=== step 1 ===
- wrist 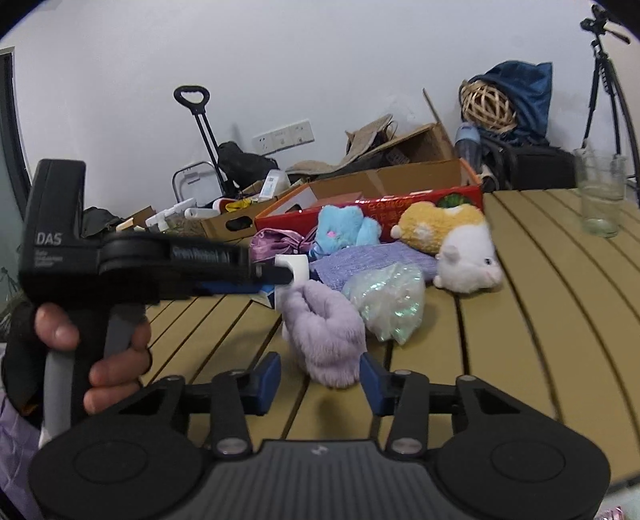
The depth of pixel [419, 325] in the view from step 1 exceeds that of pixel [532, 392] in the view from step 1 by 9.3 centimeters.
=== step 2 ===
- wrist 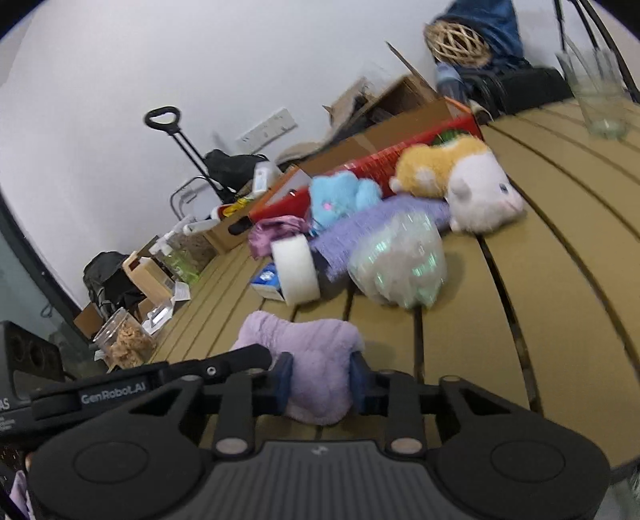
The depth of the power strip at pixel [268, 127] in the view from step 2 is 103.3 centimeters.
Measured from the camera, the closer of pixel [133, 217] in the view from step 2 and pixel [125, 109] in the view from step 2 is pixel [125, 109] in the view from step 2.
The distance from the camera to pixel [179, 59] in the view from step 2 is 86.1 centimeters.
